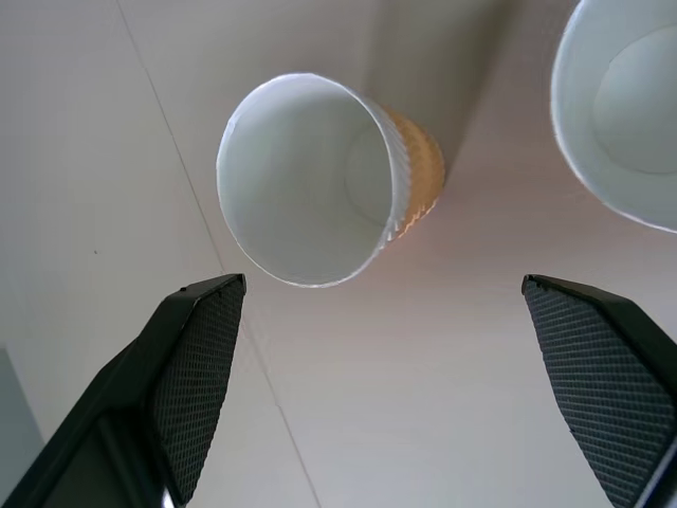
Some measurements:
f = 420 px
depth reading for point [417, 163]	14.7 cm
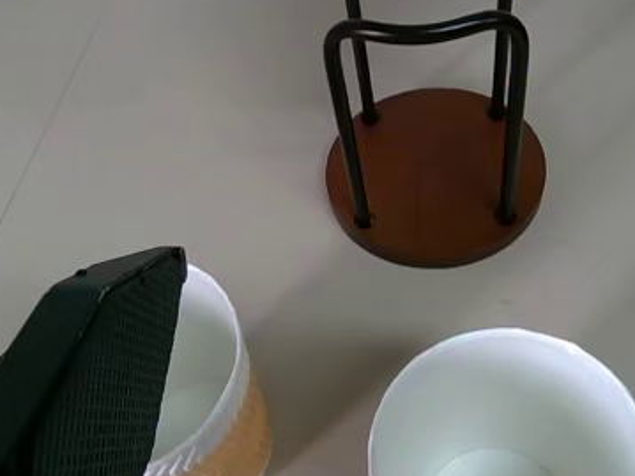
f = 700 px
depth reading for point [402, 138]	34.9 cm
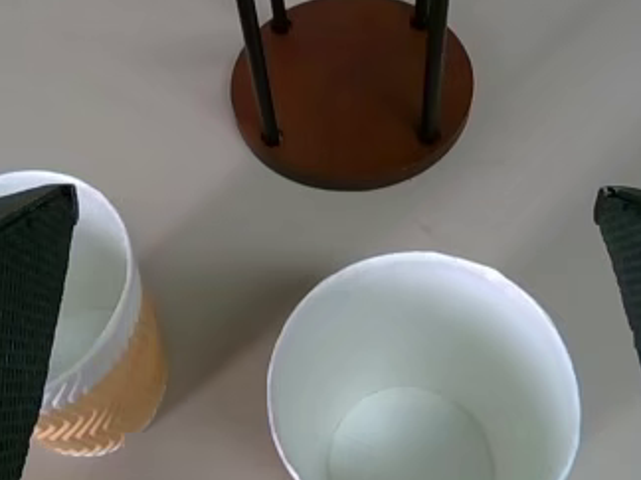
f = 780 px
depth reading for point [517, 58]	35.0 cm
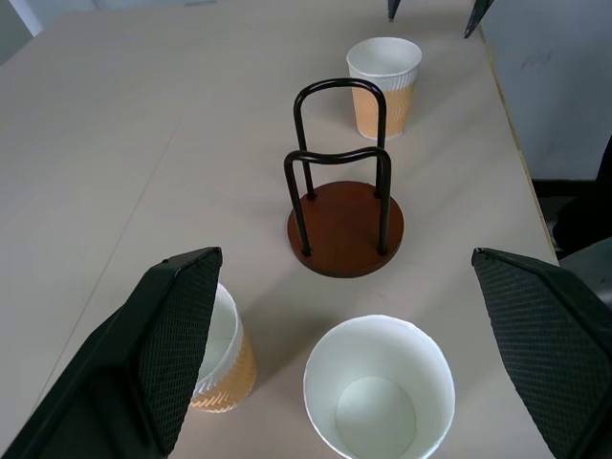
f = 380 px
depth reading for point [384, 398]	25.7 cm
